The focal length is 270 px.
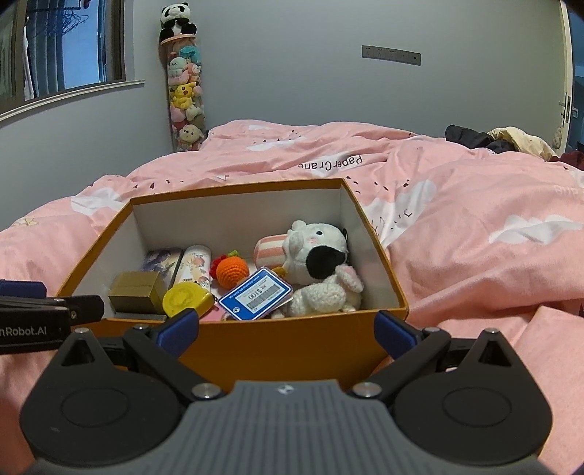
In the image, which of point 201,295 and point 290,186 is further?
point 290,186

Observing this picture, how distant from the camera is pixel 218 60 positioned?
5.238ft

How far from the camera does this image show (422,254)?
0.251 meters

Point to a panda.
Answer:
[176, 17]

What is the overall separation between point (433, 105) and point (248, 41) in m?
1.362

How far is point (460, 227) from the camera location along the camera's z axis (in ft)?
0.781

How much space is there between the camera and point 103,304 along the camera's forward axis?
15.0cm

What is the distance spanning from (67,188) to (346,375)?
1419mm

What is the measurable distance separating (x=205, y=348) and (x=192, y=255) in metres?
0.203

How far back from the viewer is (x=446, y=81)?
139.4 centimetres

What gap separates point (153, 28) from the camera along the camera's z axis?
126.1 cm

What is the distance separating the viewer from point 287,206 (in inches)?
13.51

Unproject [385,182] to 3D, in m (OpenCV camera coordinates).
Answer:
(0.209, -0.134, 0.553)

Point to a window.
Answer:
[61, 50]

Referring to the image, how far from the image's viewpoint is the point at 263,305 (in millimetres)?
223

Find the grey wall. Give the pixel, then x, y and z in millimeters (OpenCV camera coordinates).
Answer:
(292, 73), at (25, -1166, 1603)

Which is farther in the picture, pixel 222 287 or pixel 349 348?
pixel 222 287

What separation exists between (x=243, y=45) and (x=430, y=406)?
2081 millimetres

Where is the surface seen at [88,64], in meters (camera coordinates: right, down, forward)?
(-1.243, -1.117, 1.062)

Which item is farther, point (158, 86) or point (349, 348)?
point (158, 86)
